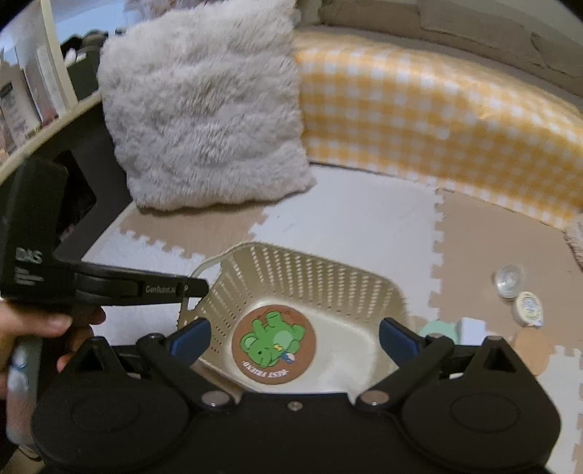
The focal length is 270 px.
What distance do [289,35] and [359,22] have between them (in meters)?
1.152

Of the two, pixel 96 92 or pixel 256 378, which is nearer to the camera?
pixel 256 378

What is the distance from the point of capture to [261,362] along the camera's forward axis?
284 mm

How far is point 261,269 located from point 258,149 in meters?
0.197

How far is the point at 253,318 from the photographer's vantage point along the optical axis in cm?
31.9

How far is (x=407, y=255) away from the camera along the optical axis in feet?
1.223

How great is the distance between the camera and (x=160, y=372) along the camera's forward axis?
6.4 cm

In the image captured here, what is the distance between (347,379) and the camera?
0.269 m

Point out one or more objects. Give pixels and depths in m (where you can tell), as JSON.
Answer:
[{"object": "yellow checked bolster", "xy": [437, 120], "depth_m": 0.355}, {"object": "shaggy white pillow", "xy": [204, 109], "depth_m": 0.344}, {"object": "tan round coaster", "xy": [532, 346]}, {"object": "cream slotted plastic basket", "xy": [292, 270], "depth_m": 0.297}, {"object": "green bear", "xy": [273, 341], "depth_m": 0.299}, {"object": "clear round lid", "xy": [509, 279]}]

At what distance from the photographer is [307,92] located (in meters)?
0.412

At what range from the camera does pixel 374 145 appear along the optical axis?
458 mm

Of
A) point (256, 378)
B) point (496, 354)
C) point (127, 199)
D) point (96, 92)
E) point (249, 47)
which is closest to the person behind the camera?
point (496, 354)

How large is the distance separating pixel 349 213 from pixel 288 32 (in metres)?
0.313

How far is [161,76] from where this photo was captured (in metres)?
0.307

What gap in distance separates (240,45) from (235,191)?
23.4cm

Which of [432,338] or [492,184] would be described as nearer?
[432,338]

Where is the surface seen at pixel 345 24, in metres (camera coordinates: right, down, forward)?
(0.254, -1.204, 1.043)

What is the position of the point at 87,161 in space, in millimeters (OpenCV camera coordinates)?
(-406, -177, 388)
